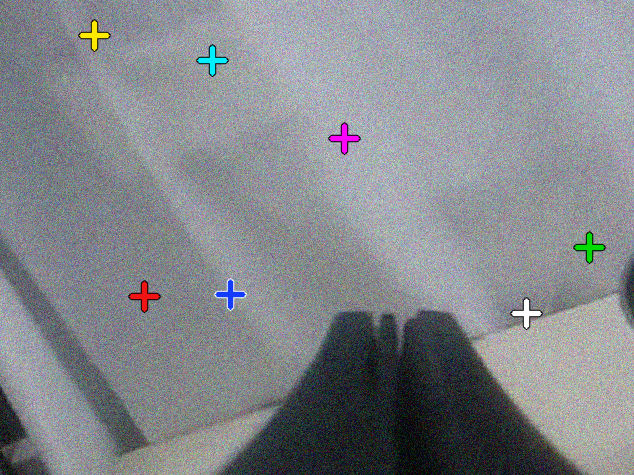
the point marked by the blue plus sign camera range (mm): 625
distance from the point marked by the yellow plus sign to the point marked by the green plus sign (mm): 325
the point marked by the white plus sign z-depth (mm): 633
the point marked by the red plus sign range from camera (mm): 627
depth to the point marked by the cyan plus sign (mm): 520
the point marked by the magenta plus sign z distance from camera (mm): 550
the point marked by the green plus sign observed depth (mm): 593
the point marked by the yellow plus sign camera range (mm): 514
